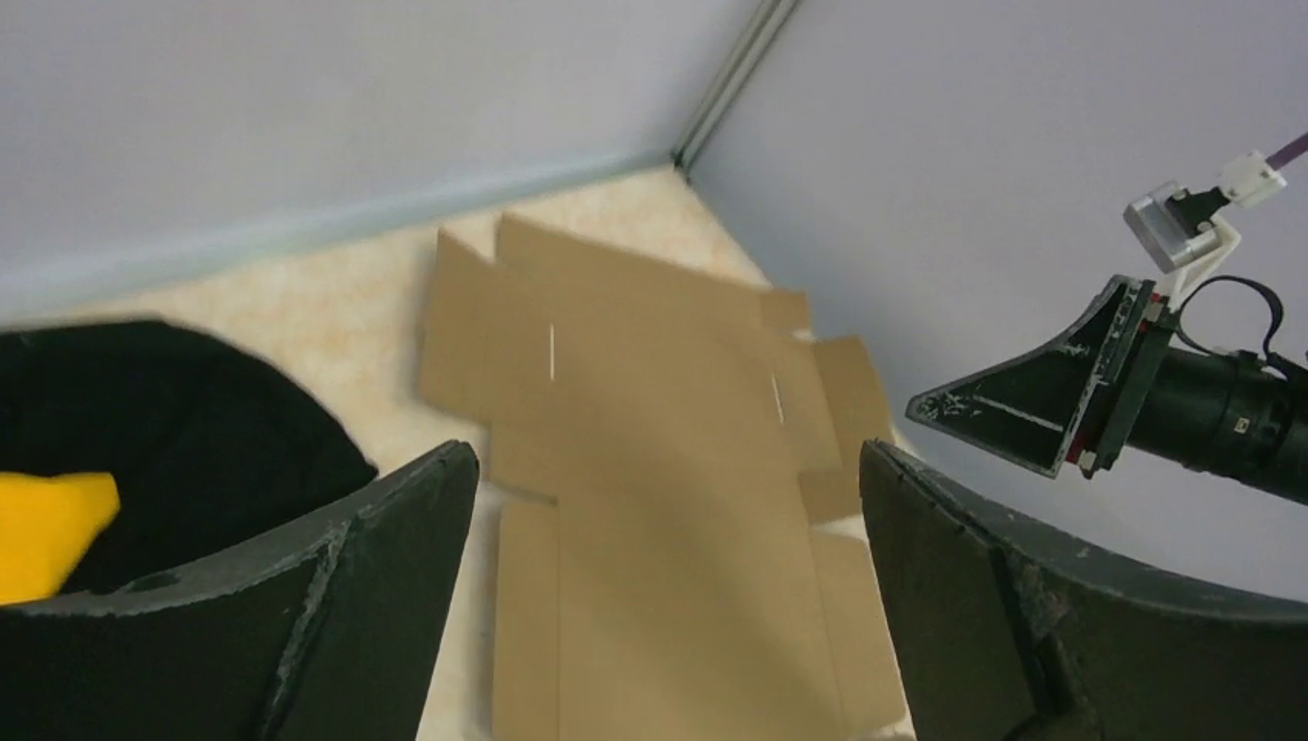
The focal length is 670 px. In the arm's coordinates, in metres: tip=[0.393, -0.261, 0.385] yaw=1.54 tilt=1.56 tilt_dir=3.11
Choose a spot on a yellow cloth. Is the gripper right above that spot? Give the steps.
Yellow cloth: pixel (56, 510)
Where the gripper would land: below the picture
Offset right in the picture ≈ -0.208 m
Offset up in the picture ≈ 0.078 m
Picture right, in the arm's axes = (cos(yaw), sin(yaw)) = (cos(1.54), sin(1.54)) = (0.031, 1.000)
Picture up, in the arm's axes = (-sin(yaw), cos(yaw)) = (-1.000, 0.031)
Move = offset right × picture right + offset up × picture up = -0.208 × (0.031, 1.000) + 0.078 × (-1.000, 0.031) = (-0.084, -0.206) m
Goal = tip + move = (0.393, -0.261) + (-0.084, -0.206) = (0.309, -0.467) m
Length of the move = √((-0.084)² + (-0.206)²) = 0.222 m
Lined up (within 0.02 m)? 0.222 ≥ 0.02, so no
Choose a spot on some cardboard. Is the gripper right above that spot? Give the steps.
Cardboard: pixel (693, 621)
Where the gripper would land: below the picture
Offset right in the picture ≈ 0.192 m
Offset up in the picture ≈ 0.105 m
Picture right, in the arm's axes = (cos(yaw), sin(yaw)) = (cos(1.54), sin(1.54)) = (0.031, 1.000)
Picture up, in the arm's axes = (-sin(yaw), cos(yaw)) = (-1.000, 0.031)
Move = offset right × picture right + offset up × picture up = 0.192 × (0.031, 1.000) + 0.105 × (-1.000, 0.031) = (-0.099, 0.195) m
Goal = tip + move = (0.393, -0.261) + (-0.099, 0.195) = (0.294, -0.066) m
Length of the move = √((-0.099)² + 0.195²) = 0.219 m
Lined up (within 0.02 m)? 0.219 ≥ 0.02, so no
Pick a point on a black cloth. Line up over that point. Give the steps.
Black cloth: pixel (138, 400)
Where the gripper would land: below the picture
Offset right in the picture ≈ -0.217 m
Offset up in the picture ≈ 0.168 m
Picture right, in the arm's axes = (cos(yaw), sin(yaw)) = (cos(1.54), sin(1.54)) = (0.031, 1.000)
Picture up, in the arm's axes = (-sin(yaw), cos(yaw)) = (-1.000, 0.031)
Move = offset right × picture right + offset up × picture up = -0.217 × (0.031, 1.000) + 0.168 × (-1.000, 0.031) = (-0.175, -0.212) m
Goal = tip + move = (0.393, -0.261) + (-0.175, -0.212) = (0.218, -0.473) m
Length of the move = √((-0.175)² + (-0.212)²) = 0.275 m
Lined up to begin with (within 0.02 m)? 0.275 ≥ 0.02, so no
